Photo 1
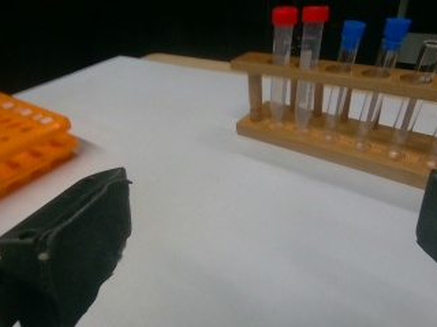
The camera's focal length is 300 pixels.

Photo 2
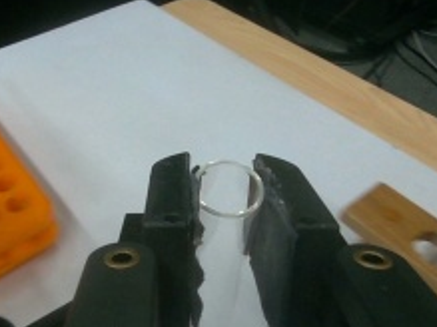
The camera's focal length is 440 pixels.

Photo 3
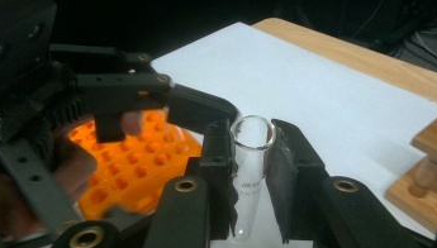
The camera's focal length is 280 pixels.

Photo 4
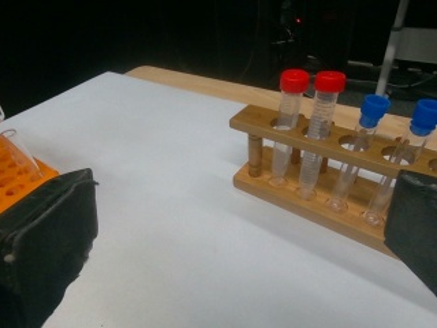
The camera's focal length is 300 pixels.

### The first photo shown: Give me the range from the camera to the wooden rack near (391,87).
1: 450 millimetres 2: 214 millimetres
2: 214 millimetres

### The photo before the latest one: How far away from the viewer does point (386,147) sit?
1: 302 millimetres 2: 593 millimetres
1: 302 millimetres

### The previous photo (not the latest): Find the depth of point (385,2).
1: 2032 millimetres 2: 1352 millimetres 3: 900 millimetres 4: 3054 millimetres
2: 1352 millimetres

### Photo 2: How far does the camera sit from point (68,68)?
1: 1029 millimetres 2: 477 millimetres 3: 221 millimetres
2: 477 millimetres

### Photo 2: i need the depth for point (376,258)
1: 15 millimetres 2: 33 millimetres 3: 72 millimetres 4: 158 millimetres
3: 72 millimetres

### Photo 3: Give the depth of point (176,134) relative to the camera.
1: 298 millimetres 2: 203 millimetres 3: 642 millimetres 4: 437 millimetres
1: 298 millimetres

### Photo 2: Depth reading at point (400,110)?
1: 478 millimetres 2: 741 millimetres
1: 478 millimetres

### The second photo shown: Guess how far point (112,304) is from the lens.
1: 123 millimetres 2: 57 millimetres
2: 57 millimetres

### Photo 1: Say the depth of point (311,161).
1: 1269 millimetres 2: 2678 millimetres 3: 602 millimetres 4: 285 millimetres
4: 285 millimetres

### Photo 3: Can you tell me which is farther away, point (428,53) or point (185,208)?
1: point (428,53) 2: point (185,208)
1: point (428,53)

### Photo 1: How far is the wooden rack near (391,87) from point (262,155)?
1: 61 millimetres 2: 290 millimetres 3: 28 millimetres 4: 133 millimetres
4: 133 millimetres

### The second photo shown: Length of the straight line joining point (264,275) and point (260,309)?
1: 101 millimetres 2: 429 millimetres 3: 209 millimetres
3: 209 millimetres

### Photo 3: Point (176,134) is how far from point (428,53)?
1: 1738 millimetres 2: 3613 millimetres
1: 1738 millimetres

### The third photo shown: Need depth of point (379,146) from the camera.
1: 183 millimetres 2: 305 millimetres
2: 305 millimetres

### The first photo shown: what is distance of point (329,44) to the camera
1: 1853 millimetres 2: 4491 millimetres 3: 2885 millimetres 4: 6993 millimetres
1: 1853 millimetres

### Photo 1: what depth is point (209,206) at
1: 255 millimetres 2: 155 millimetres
1: 255 millimetres

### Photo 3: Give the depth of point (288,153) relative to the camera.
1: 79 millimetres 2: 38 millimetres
1: 79 millimetres

